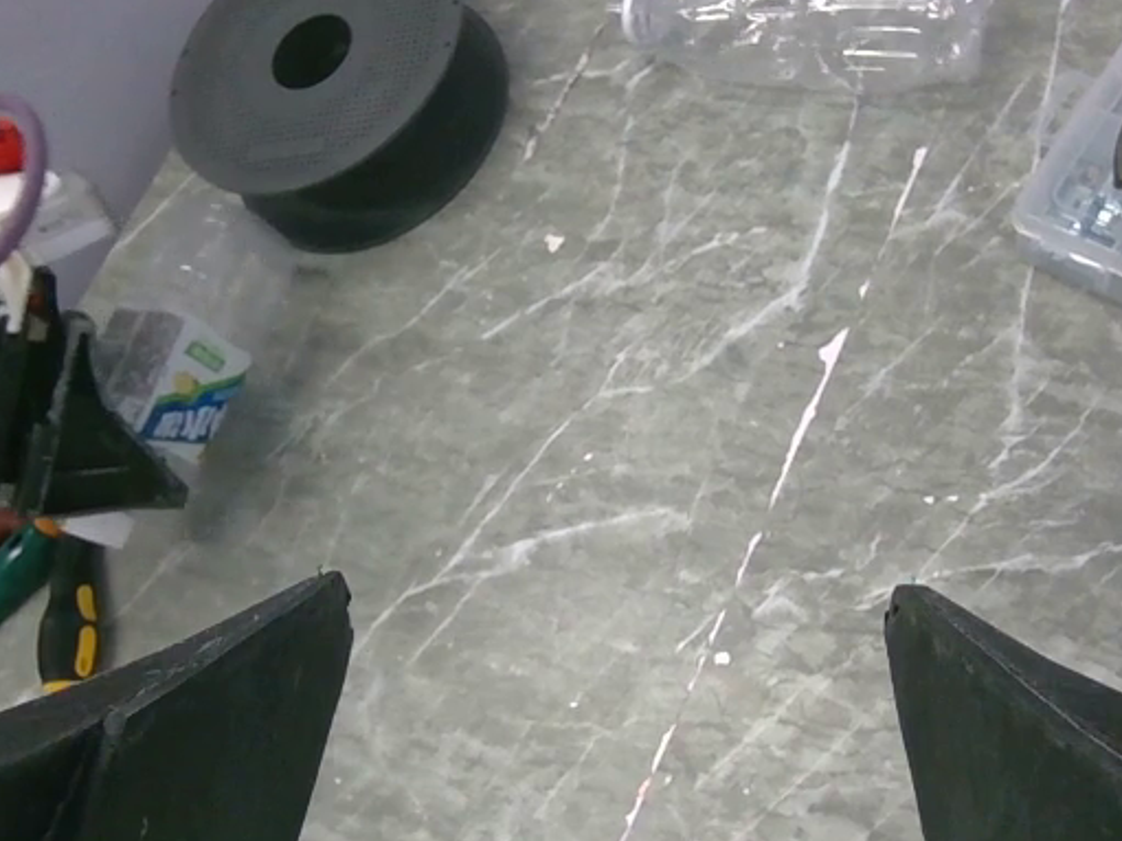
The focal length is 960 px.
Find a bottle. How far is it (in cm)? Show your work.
Position in the image: (855, 25)
Edges: (622, 26), (982, 26)
Apparent size = 982 - 622 = 360 px
Actual size ≈ 21.0 cm
Depth = focal length · actual size / apparent size = 960 · 21.0 / 360 = 56.0 cm
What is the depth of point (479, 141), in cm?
58.3
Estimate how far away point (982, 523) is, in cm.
43.6
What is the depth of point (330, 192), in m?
0.57
